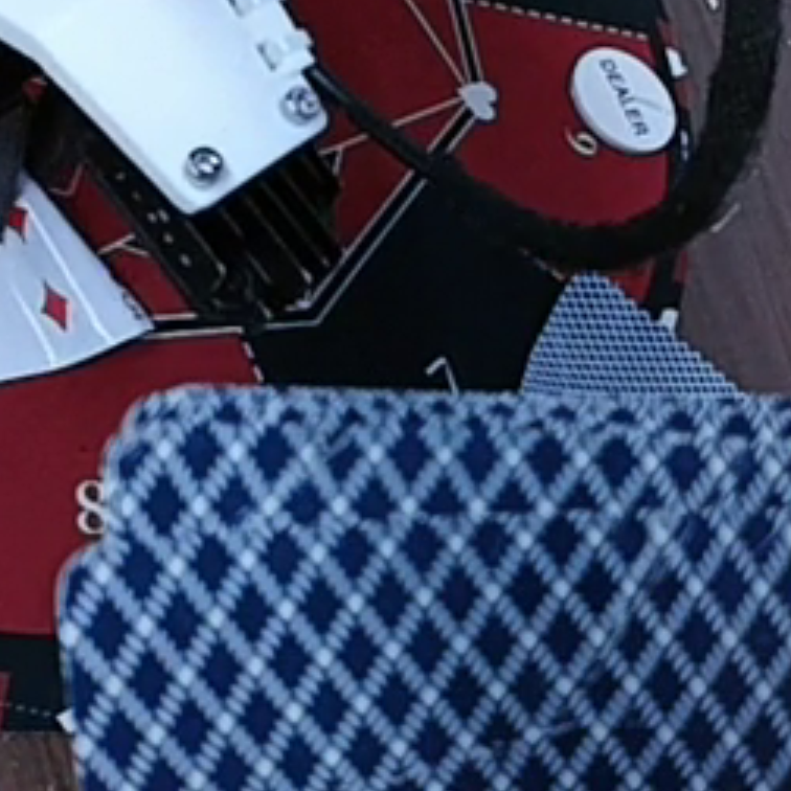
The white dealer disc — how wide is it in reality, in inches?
1.9 in
